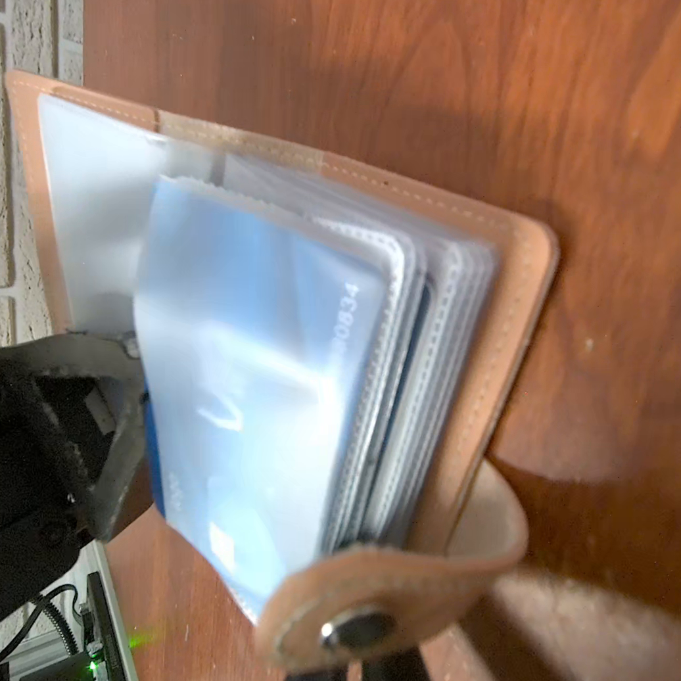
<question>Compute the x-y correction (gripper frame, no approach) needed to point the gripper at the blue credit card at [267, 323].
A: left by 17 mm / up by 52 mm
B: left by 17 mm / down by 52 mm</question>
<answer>A</answer>
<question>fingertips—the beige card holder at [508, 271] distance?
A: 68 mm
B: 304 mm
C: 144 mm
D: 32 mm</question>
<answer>A</answer>
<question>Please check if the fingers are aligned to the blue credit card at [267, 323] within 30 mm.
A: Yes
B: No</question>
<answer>B</answer>
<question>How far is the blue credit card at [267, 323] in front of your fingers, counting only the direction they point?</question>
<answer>10 mm</answer>
